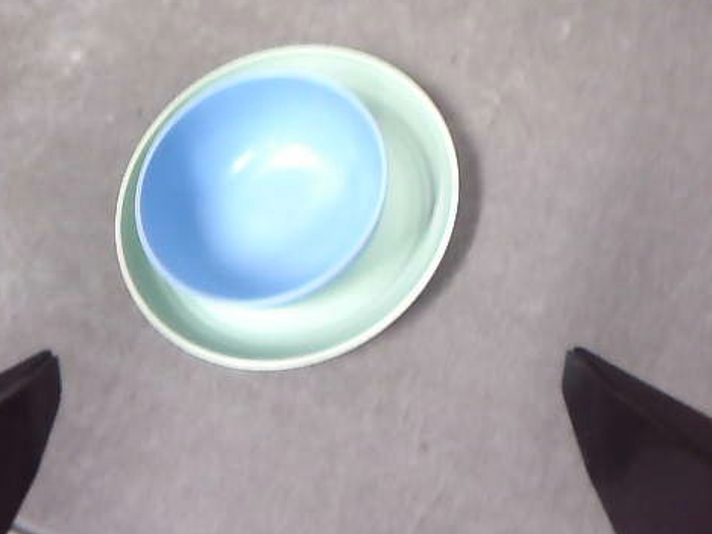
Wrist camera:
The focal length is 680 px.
**Question:** Sideways adjustment for the blue bowl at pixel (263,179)? Answer in cm. A rough figure will do.
**Answer:** Maybe 3 centimeters to the left.

**Question:** Determine if the end effector, advanced 10 centimeters along its pointing direction, would still be short of the green plate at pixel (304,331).
**Answer:** yes

**Question:** Distance the end effector must still advance to draw even with the blue bowl? Answer in cm. A rough figure will do.
**Answer:** About 29 centimeters, forward only.

